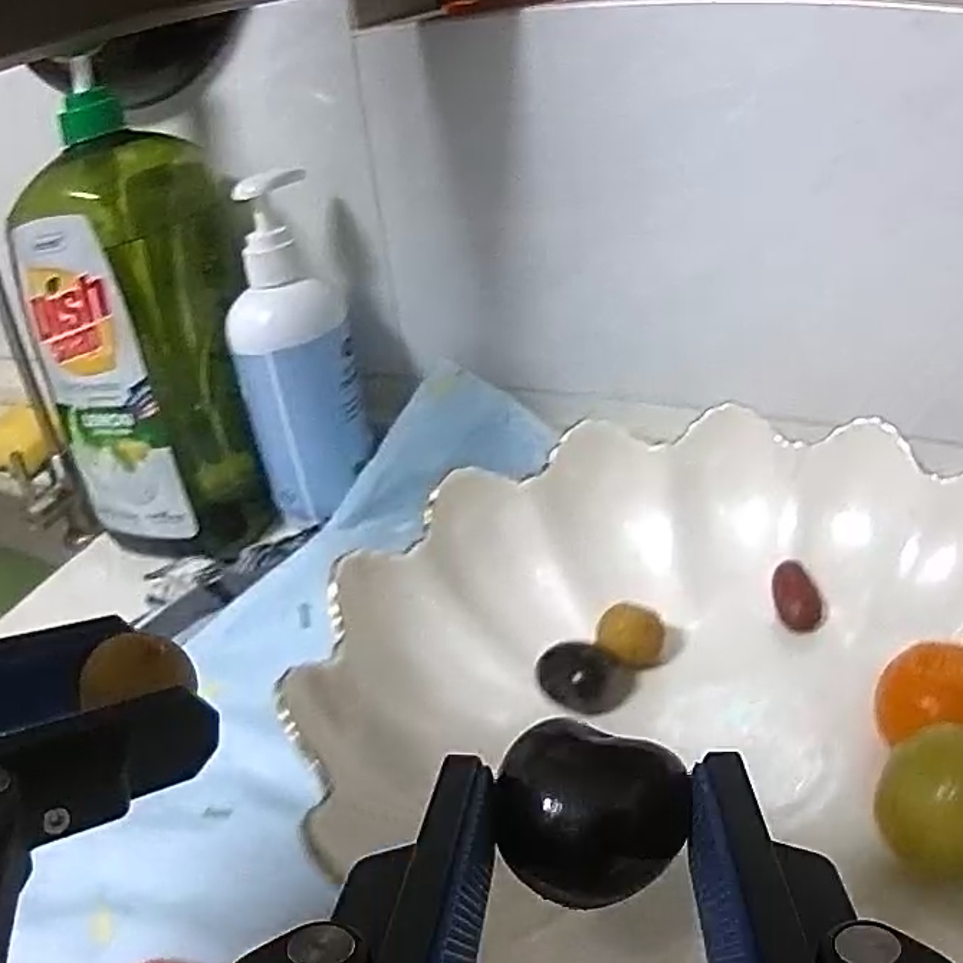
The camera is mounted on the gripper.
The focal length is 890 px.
If the camera turned away from the white scalloped bowl located at 686,526 by mistake, from which edge of the view would the white scalloped bowl located at 686,526 leave, left or right?
Answer: Right
To fix the centring error on the white scalloped bowl located at 686,526, should the camera be rotated left or right?
Answer: Right
